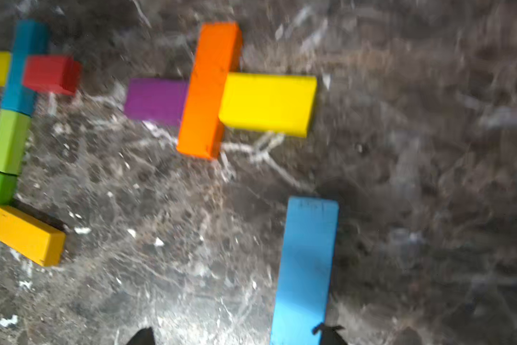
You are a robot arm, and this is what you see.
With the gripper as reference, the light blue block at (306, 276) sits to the right.
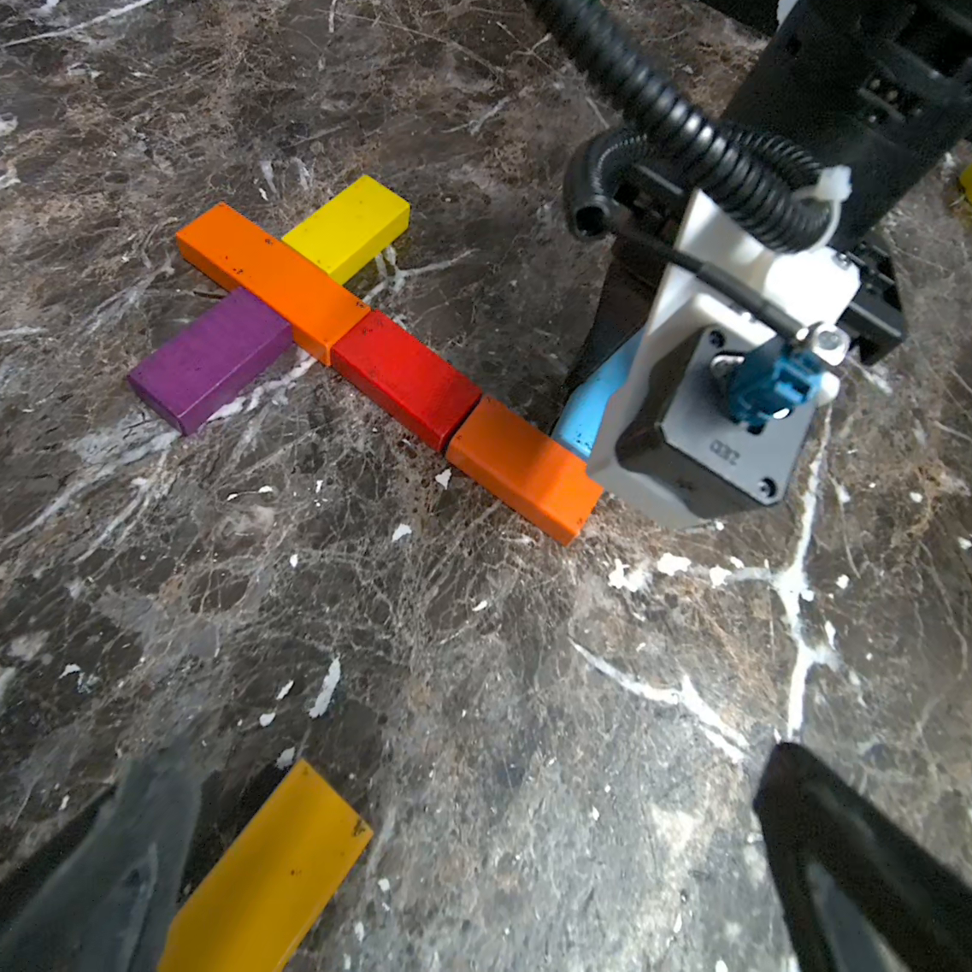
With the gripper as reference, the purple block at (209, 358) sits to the left.
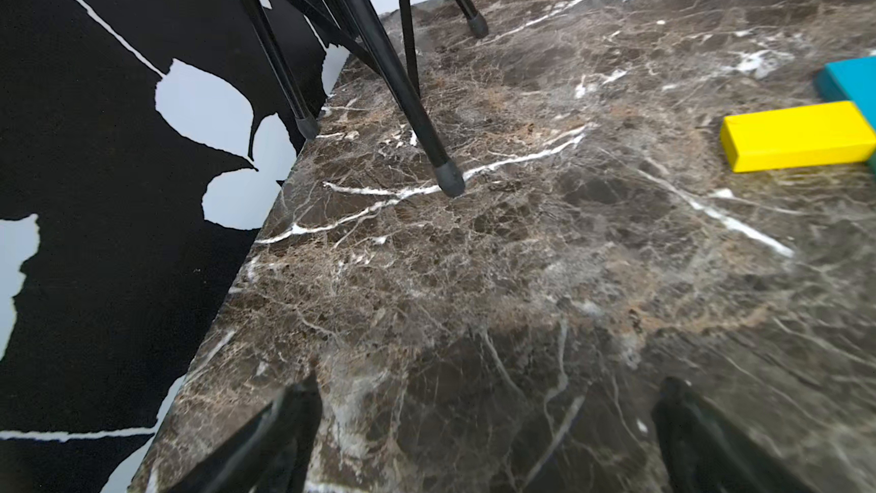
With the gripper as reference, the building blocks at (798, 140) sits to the right.
